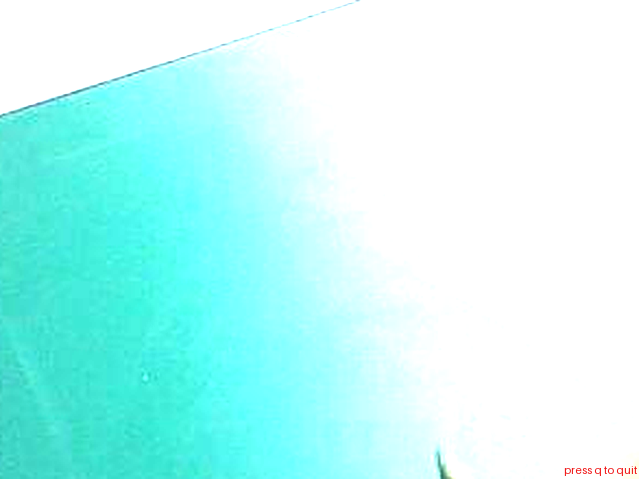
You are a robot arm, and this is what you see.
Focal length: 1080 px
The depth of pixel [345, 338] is 0.509 meters.
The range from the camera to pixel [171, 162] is 0.608 meters.
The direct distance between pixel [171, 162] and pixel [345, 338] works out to 0.165 meters.
